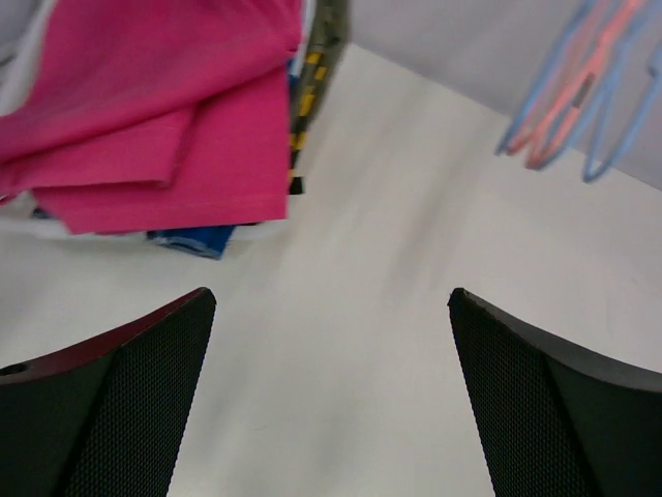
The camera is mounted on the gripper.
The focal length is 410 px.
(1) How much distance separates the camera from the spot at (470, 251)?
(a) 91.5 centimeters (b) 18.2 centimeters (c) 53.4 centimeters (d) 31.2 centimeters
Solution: c
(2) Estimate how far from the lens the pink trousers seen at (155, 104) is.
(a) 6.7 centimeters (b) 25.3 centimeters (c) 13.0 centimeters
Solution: b
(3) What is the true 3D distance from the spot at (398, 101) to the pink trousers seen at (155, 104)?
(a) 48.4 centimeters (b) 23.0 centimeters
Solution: a
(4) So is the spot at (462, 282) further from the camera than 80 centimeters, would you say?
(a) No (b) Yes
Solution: a
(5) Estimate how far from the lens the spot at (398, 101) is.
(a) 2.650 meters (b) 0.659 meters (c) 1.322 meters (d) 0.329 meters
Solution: b
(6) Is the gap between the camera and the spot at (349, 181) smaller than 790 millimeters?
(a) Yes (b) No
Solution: a
